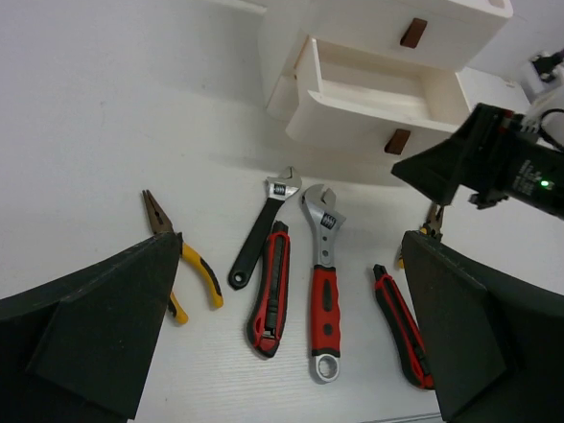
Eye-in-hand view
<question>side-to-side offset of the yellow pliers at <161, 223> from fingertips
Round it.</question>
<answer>15 centimetres to the left.</answer>
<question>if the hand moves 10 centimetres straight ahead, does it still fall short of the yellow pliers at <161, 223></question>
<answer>Yes.</answer>
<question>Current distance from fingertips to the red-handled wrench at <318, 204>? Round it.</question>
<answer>About 36 centimetres.</answer>
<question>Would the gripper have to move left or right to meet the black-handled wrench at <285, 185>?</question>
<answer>Left.</answer>
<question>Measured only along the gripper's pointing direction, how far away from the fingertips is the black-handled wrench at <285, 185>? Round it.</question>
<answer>About 25 centimetres.</answer>
